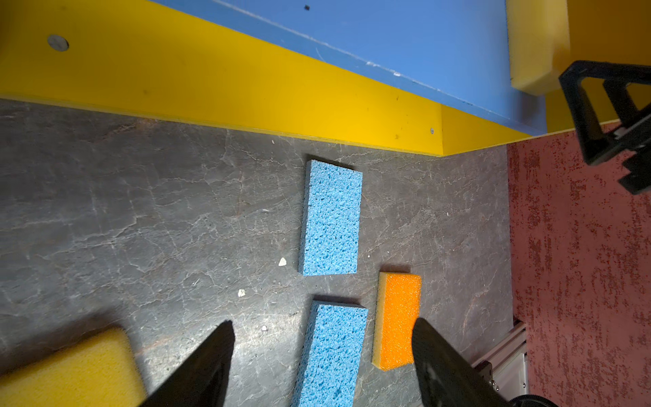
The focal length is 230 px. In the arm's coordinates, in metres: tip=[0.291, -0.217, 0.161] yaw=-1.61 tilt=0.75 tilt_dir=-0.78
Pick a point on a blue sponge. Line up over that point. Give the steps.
Blue sponge: at (329, 366)
Going straight down, the gripper lands at: (236, 267)
Error right in the image ≈ 0.096 m
Error up in the image ≈ -0.111 m
Image right, in the arm's axes = (cos(yaw), sin(yaw)) = (cos(-1.61), sin(-1.61)) = (-0.039, -0.999)
Image up, in the arm's axes = (-sin(yaw), cos(yaw)) = (0.999, -0.039)
Move = error right × image right + error up × image up = 0.096 × (-0.039, -0.999) + (-0.111) × (0.999, -0.039) = (-0.115, -0.092) m
Target = tip + move = (0.291, -0.217) + (-0.115, -0.092) = (0.176, -0.309) m
Length of the move = √((-0.115)² + (-0.092)²) = 0.147 m
Already lined up (within 0.02 m)? 0.147 ≥ 0.02, so no
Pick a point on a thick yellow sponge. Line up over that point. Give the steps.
Thick yellow sponge: at (398, 291)
Going straight down, the gripper lands at: (236, 267)
Error right in the image ≈ 0.208 m
Error up in the image ≈ -0.051 m
Image right, in the arm's axes = (cos(yaw), sin(yaw)) = (cos(-1.61), sin(-1.61)) = (-0.039, -0.999)
Image up, in the arm's axes = (-sin(yaw), cos(yaw)) = (0.999, -0.039)
Move = error right × image right + error up × image up = 0.208 × (-0.039, -0.999) + (-0.051) × (0.999, -0.039) = (-0.059, -0.206) m
Target = tip + move = (0.291, -0.217) + (-0.059, -0.206) = (0.232, -0.423) m
Length of the move = √((-0.059)² + (-0.206)²) = 0.214 m
Already lined up (within 0.02 m)? 0.214 ≥ 0.02, so no
